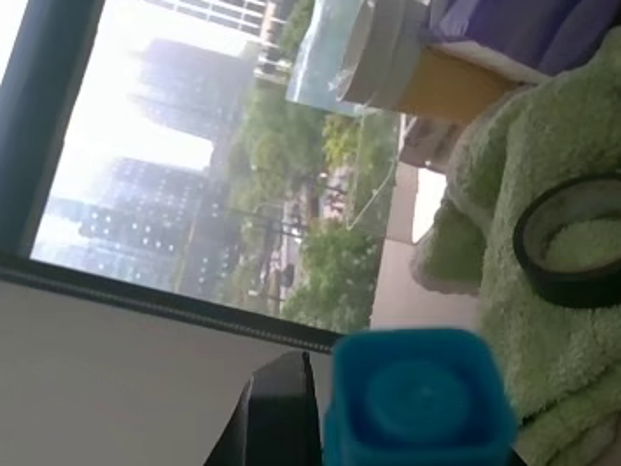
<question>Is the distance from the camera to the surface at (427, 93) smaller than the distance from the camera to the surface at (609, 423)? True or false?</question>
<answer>False.</answer>
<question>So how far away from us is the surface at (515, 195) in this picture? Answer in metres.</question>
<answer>Maybe 0.285 m.</answer>
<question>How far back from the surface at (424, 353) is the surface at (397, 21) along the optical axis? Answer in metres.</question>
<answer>Roughly 0.312 m.</answer>
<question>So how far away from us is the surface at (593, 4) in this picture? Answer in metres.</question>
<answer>It's about 0.300 m away.</answer>
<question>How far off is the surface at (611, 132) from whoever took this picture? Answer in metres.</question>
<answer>Around 0.278 m.</answer>
